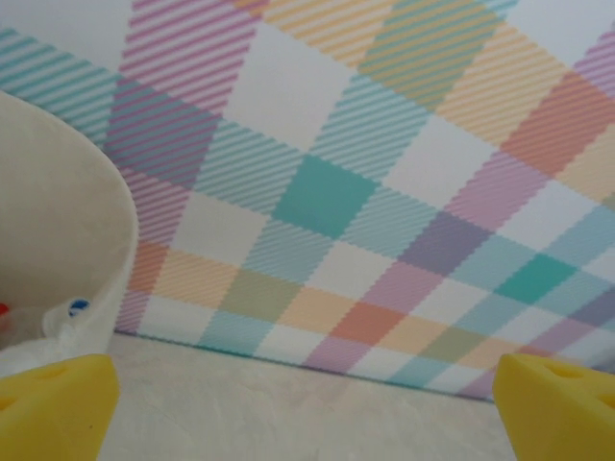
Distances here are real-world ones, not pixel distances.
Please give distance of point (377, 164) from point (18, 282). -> 15.2 inches.
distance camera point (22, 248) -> 14.0 inches.
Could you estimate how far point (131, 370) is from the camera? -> 18.8 inches.
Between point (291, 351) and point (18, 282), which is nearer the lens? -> Point (18, 282).
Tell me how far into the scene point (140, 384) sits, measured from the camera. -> 18.6 inches.
